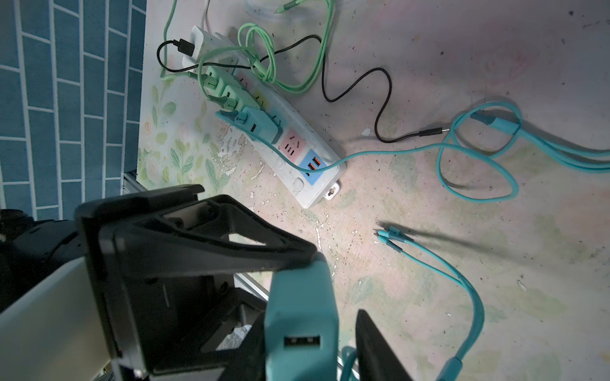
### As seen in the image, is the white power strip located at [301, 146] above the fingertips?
Yes.

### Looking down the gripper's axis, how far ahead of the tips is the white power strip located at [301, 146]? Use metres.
Something like 0.231 m.

